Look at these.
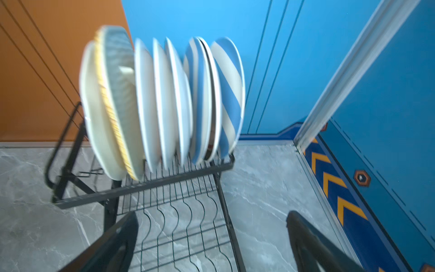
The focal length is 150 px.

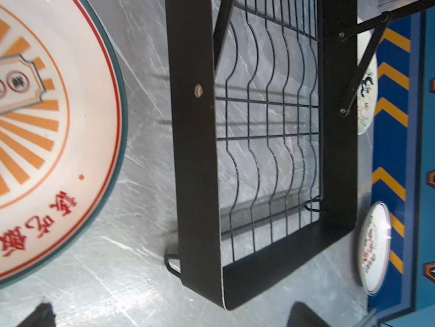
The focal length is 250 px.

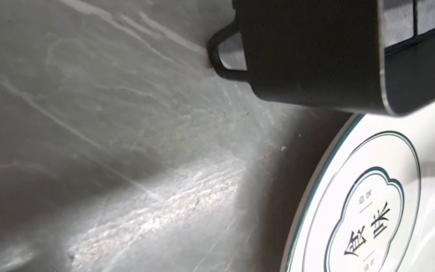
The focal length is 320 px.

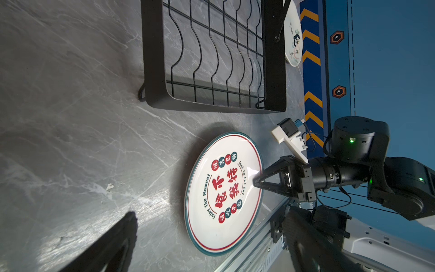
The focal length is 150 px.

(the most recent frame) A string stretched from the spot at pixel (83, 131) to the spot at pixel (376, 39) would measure 841 millimetres.
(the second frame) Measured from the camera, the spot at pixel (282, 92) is 379 millimetres away.
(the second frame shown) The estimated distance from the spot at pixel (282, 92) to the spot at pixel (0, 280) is 370 millimetres.
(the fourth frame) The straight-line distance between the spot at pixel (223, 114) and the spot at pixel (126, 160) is 179 millimetres.
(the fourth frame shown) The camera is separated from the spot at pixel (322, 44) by 627 millimetres.
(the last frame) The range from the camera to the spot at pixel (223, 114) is 293 millimetres.
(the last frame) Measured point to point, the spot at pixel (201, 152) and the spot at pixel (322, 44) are 707 millimetres apart.
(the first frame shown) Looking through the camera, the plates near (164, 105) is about 178 millimetres away.
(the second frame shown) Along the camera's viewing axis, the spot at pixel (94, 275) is 181 millimetres out.
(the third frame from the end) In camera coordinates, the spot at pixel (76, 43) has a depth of 162 millimetres.
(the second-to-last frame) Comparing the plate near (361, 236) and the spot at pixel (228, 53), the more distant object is the plate near (361, 236).
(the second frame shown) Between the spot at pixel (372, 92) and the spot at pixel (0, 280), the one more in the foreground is the spot at pixel (0, 280).
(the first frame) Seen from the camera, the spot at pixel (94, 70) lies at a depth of 159 millimetres.
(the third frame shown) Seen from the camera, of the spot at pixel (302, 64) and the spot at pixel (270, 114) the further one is the spot at pixel (270, 114).
